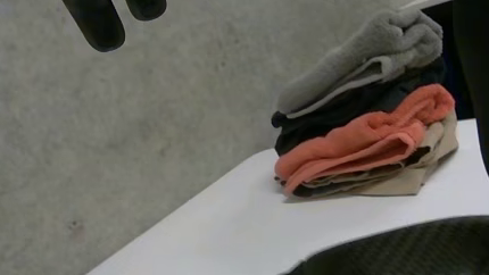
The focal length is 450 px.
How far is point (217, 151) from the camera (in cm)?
92.8
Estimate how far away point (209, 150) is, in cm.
90.9
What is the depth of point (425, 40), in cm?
56.5
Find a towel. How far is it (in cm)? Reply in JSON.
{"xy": [397, 42], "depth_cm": 53.4}
